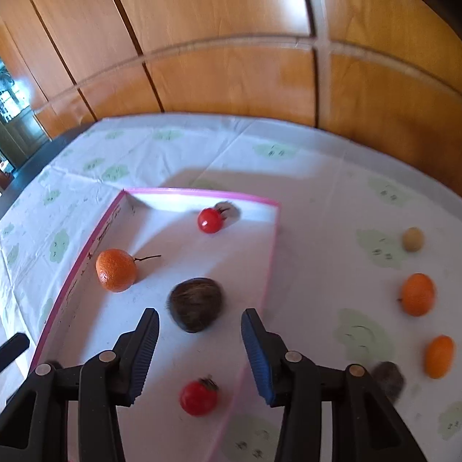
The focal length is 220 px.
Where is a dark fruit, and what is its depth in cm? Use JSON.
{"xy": [195, 302], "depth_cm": 16.5}
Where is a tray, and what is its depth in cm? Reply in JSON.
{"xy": [144, 222], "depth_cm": 25.7}
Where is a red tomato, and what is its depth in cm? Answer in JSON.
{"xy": [199, 396], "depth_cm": 13.0}
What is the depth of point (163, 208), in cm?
25.9
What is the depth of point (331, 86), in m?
0.23
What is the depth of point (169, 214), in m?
0.25
